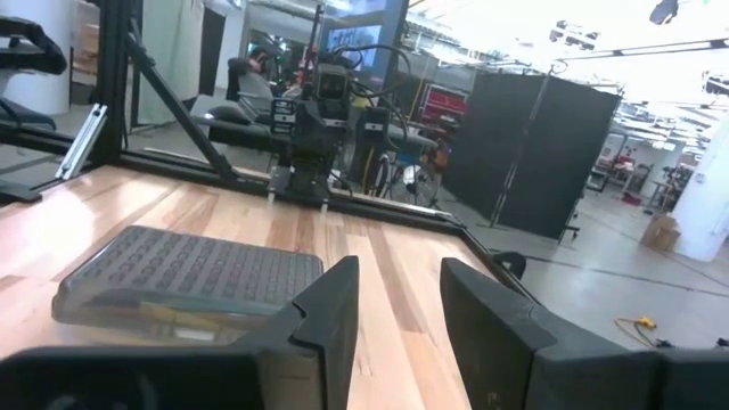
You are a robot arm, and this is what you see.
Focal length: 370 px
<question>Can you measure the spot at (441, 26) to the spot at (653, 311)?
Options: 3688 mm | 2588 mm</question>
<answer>3688 mm</answer>
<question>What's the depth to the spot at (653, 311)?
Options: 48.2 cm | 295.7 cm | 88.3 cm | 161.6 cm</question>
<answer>295.7 cm</answer>
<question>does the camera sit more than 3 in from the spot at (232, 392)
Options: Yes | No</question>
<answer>No</answer>
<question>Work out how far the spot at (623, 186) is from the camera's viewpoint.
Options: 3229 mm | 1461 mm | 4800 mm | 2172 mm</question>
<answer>4800 mm</answer>
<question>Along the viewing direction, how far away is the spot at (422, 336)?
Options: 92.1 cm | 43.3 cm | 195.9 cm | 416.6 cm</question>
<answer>43.3 cm</answer>
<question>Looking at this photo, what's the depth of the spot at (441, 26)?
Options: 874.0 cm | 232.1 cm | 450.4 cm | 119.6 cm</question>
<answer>450.4 cm</answer>
